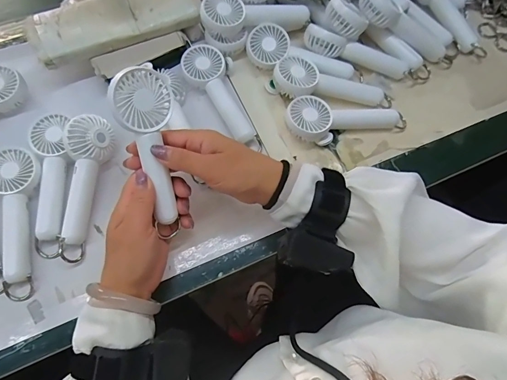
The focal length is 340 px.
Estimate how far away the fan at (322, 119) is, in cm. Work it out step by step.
Endpoints: (287, 108), (404, 127)
Physical size ≈ 15.4 cm
Size in pixels = sqrt((404 - 287)^2 + (127 - 108)^2) = 119 px
Distance = focal length * physical size / size in pixels = 340 * 15.4 / 119 = 44.0 cm
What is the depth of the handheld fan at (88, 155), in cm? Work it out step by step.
Endpoints: (86, 114), (81, 260)
Physical size ≈ 16.7 cm
Size in pixels = sqrt((86 - 81)^2 + (260 - 114)^2) = 146 px
Distance = focal length * physical size / size in pixels = 340 * 16.7 / 146 = 38.9 cm
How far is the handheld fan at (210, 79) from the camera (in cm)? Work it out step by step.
Endpoints: (198, 43), (239, 142)
Physical size ≈ 13.9 cm
Size in pixels = sqrt((239 - 198)^2 + (142 - 43)^2) = 107 px
Distance = focal length * physical size / size in pixels = 340 * 13.9 / 107 = 44.2 cm
